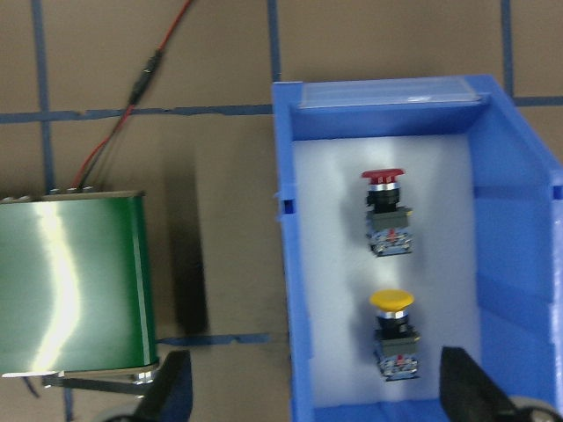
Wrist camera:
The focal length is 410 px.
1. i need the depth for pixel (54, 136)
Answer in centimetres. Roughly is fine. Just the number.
43
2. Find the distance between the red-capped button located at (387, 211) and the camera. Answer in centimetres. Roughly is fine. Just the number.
38
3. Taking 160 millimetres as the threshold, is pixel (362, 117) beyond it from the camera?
Yes
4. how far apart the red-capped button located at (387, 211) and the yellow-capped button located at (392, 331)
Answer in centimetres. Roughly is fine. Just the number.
11
